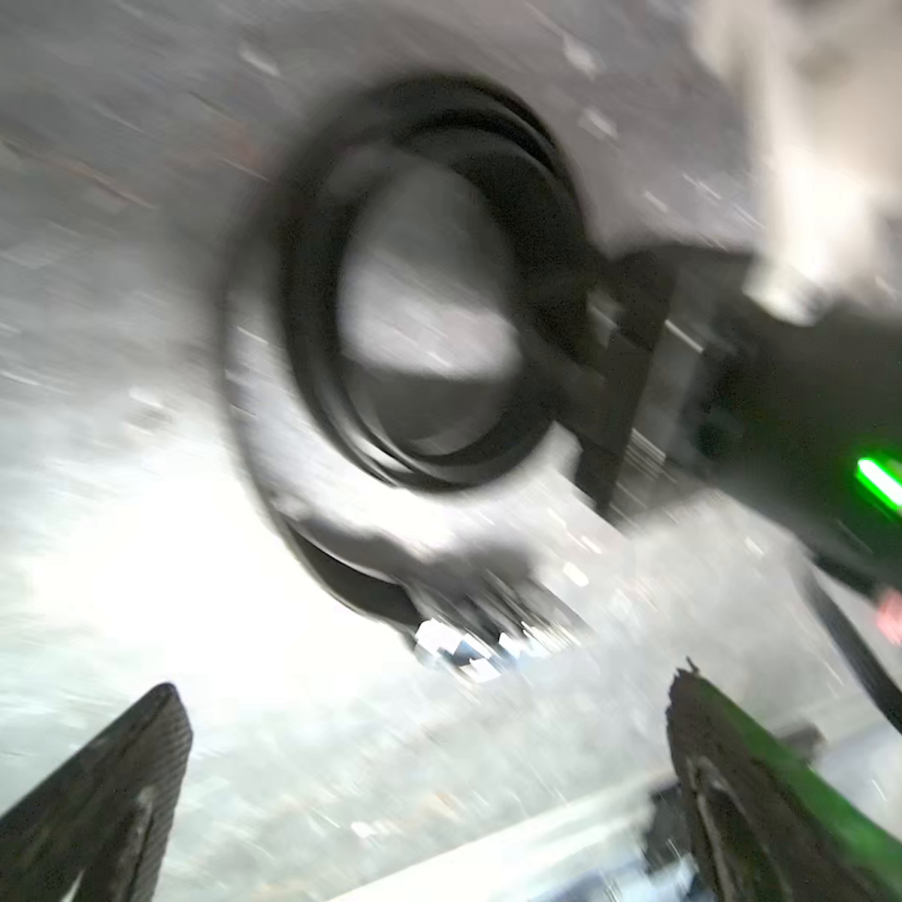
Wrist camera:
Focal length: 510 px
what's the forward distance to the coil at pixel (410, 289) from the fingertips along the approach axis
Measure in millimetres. Approx. 136 mm.
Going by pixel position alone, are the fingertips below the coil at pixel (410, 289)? Yes.
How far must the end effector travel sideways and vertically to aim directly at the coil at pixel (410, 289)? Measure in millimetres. That's 7 mm to the left and 47 mm up.
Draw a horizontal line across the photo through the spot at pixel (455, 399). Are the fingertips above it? No.
